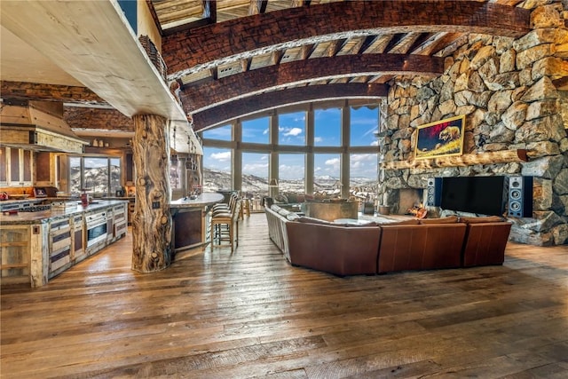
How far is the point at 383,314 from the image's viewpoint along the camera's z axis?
8.07 ft

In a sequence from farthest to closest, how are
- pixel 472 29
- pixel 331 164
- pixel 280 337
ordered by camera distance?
pixel 331 164 → pixel 472 29 → pixel 280 337

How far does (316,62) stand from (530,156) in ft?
16.5

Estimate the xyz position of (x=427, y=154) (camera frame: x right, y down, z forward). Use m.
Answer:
(4.45, -1.07, 7.56)

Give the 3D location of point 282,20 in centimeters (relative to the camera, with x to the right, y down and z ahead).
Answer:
(-2, -264, 381)

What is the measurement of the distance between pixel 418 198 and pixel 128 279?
30.8 feet

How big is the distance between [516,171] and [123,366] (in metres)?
7.40

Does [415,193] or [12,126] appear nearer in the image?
[12,126]

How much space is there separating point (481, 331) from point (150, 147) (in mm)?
4429

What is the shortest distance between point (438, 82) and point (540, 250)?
5.13 meters

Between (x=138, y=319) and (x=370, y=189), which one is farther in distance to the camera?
(x=370, y=189)

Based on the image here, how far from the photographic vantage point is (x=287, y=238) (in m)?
3.84

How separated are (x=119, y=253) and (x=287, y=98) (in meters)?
6.10

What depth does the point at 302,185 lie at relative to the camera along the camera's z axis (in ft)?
37.2

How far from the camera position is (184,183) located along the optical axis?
8.74 metres

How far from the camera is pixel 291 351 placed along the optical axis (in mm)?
1924

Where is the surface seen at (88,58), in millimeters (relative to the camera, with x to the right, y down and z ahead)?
(-1597, -1072, 1986)

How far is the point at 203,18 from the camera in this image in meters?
3.49

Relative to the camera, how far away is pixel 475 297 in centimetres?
284

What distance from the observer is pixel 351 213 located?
7.81 m

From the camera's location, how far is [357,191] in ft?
38.4

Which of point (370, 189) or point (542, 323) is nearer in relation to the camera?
point (542, 323)

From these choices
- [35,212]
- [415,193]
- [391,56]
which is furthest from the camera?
[415,193]
